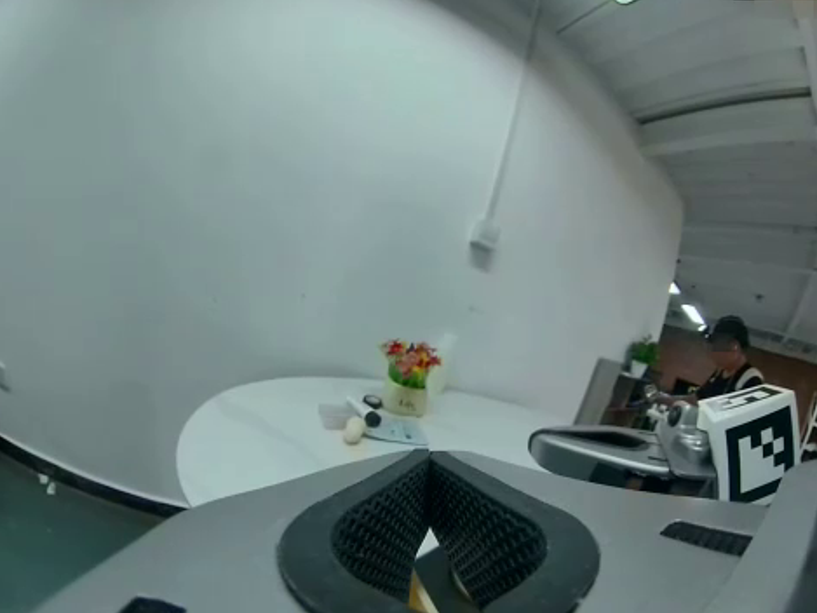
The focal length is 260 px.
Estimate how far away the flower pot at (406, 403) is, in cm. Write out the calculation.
Physical span ≈ 11.4 cm
Opposite edges: (384, 395), (426, 406)
Apparent span = √((426 − 384)² + (406 − 395)²) = 43 px
Depth = focal length × physical span ÷ apparent span = 260 × 11.4 ÷ 43 = 68.9 cm
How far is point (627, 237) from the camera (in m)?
1.235
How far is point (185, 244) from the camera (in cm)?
55.6
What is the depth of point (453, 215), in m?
0.829
